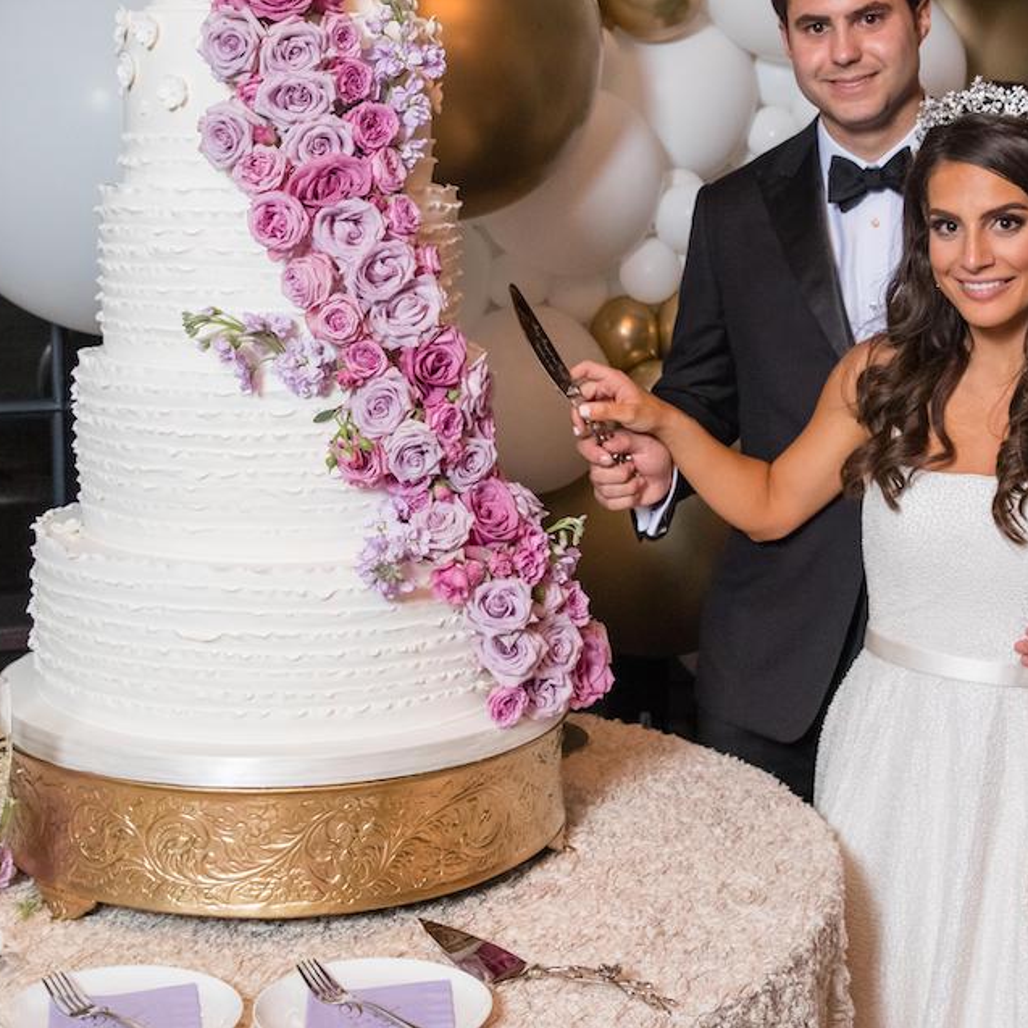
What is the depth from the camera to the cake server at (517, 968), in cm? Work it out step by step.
Edges: (433, 942), (674, 1001)
Actual span parallel to the image plane ≈ 23.0 cm
Span in the image = sqrt((674 - 433)^2 + (1001 - 942)^2) = 248 px
Focal length ≈ 1970 px
Distance = focal length * actual span / span in the image = 1970 * 23.0 / 248 = 182.7 cm
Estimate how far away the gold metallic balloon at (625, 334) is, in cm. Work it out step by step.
Edges: (624, 295), (624, 373)
Actual span parallel to the image plane ≈ 13.8 cm
Span in the image = 373 - 295 = 78 px
Distance = focal length * actual span / span in the image = 1970 * 13.8 / 78 = 348.5 cm
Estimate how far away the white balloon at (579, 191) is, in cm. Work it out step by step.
Edges: (649, 127), (515, 279)
Actual span parallel to the image plane ≈ 34.0 cm
Span in the image = sqrt((649 - 515)^2 + (279 - 127)^2) = 203 px
Distance = focal length * actual span / span in the image = 1970 * 34.0 / 203 = 330.0 cm
